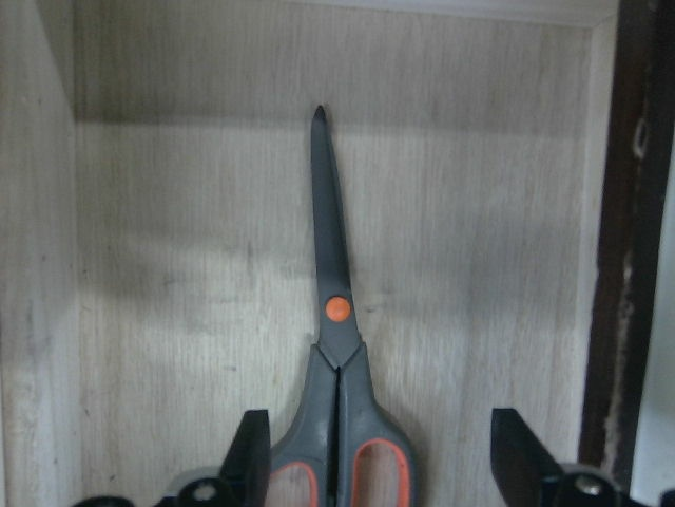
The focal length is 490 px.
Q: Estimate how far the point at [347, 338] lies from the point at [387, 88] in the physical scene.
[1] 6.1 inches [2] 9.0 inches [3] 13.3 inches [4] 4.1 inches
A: 4
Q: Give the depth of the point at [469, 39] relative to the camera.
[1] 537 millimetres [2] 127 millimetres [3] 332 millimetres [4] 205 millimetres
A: 4
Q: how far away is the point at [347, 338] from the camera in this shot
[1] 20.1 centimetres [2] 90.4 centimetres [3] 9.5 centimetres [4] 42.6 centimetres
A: 1
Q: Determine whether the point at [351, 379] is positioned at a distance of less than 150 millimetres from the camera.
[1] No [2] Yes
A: 1
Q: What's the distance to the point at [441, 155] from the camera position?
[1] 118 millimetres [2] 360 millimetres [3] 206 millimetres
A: 3
